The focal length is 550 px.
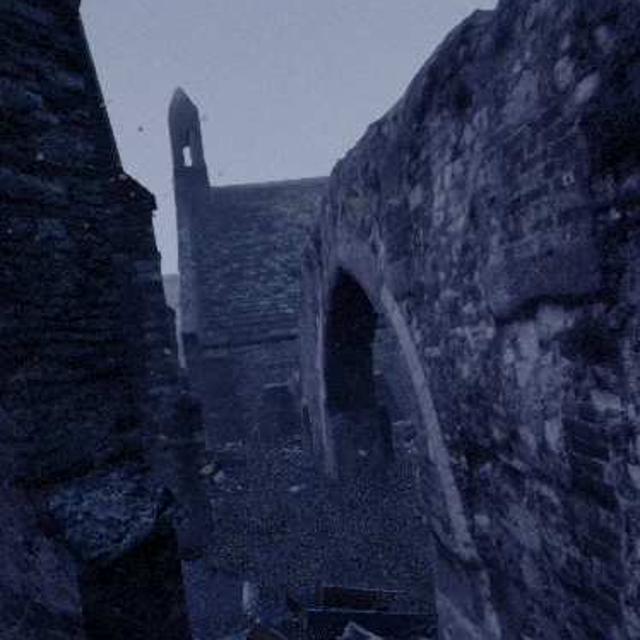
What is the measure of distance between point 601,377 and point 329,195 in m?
5.02

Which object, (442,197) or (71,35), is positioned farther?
(442,197)

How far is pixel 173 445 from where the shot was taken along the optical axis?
724 cm

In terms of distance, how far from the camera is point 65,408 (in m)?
2.34

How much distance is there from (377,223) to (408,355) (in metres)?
1.32

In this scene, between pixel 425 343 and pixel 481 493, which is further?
pixel 425 343

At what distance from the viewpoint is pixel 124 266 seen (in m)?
7.15

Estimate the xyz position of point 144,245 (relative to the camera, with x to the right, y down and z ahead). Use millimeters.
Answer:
(-2418, -1012, 7222)

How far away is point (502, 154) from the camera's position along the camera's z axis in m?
2.97

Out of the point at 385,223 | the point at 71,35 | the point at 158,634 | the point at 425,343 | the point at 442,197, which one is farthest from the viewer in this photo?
the point at 385,223

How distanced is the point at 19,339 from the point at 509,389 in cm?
252

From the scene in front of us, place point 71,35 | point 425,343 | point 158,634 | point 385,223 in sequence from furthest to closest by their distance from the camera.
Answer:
point 385,223 > point 425,343 > point 71,35 > point 158,634

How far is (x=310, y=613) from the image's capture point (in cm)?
455

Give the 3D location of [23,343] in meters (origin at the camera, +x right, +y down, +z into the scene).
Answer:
(-1.29, 0.10, 2.20)

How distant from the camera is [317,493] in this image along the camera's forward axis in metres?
8.26

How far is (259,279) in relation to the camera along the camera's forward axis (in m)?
17.8

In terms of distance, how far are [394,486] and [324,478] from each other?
1174 mm

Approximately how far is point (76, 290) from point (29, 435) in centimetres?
72

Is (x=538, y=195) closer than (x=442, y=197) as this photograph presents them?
Yes

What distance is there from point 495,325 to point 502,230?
0.53 metres

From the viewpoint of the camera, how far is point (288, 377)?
16090 millimetres

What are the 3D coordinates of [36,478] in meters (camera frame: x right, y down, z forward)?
(-1.24, 0.69, 2.20)

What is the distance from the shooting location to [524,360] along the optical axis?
9.86 ft
